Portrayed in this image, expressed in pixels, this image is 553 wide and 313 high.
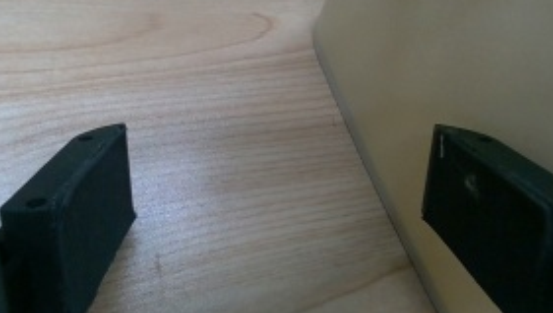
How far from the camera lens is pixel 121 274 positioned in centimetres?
10.2

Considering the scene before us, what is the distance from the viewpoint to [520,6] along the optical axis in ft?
0.28

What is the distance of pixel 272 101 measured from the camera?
14.2 cm

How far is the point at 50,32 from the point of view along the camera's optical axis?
12.8 cm

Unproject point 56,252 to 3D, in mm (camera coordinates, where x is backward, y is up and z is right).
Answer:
(-62, -14, -33)

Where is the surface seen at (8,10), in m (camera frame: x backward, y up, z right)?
(-0.127, 0.047, -0.086)

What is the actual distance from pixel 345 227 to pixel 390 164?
23 millimetres

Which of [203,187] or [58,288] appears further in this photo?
[203,187]

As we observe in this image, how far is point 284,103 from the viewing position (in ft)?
0.47

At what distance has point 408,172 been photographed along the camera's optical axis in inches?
4.37

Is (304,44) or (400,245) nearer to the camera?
(400,245)

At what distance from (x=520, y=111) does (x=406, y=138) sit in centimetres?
2.8

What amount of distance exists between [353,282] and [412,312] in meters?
0.02

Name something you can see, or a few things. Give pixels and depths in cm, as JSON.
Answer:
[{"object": "bin wall", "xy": [508, 69], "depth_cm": 8.7}]

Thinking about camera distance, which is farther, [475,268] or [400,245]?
[400,245]

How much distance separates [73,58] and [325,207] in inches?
3.54

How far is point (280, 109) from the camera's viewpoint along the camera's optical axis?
14.1 centimetres

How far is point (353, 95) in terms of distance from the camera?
14.3cm
